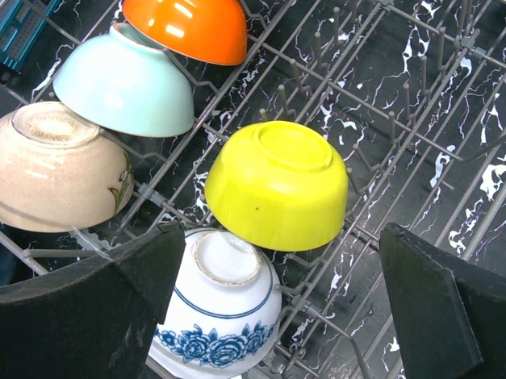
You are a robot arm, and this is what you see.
If we only count the gripper's forward direction, how far is the dish rack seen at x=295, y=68 from the fingertips?
21.6 centimeters
Please say whether the white bowl seen at x=217, y=334 lies to the right of the robot's hand.
no
Which side of the fingers is the dish rack on, and how far over?
0.9 centimeters to the right
Compute the distance along the gripper's forward axis from the finger tips to the yellow bowl seen at x=276, y=179.
6.9 centimeters
Work out how far left or right the orange bowl seen at x=193, y=22 is from the claw.
7.7 centimeters to the left
Still short of the orange bowl seen at x=193, y=22 after the jaws advance 30 centimeters straight ahead?
no
How much do the fingers need to go left or right to get in line with the yellow bowl seen at x=276, y=179?
0.5 centimeters to the left
